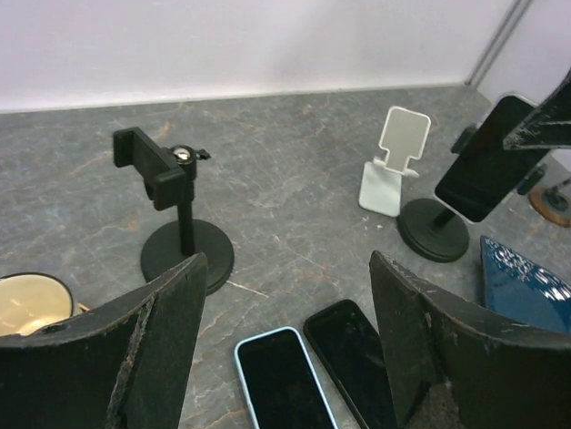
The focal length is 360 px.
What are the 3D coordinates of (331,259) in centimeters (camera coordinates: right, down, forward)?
(6.3, 6.1, 48.6)

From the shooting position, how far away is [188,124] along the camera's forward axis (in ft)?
2.016

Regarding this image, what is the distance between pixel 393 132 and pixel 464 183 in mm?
152

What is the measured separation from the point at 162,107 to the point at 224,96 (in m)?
0.121

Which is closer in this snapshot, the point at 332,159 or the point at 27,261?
the point at 27,261

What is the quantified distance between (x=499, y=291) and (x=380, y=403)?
0.238 m

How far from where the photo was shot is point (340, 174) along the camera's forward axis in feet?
1.961

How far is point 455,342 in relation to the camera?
0.071 m

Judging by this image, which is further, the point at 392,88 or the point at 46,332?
the point at 392,88

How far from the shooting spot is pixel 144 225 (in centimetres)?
47.0

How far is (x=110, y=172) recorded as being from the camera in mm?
518

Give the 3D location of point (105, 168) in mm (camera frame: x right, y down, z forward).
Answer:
(-262, -66, 520)

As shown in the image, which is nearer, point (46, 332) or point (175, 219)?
point (46, 332)

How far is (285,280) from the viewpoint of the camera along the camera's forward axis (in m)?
0.453

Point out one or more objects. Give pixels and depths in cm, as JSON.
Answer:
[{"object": "phone", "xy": [483, 160], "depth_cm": 39.0}]

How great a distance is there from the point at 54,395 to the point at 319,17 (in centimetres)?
72.9

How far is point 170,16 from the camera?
0.570 m

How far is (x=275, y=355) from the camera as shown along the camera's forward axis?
380 millimetres
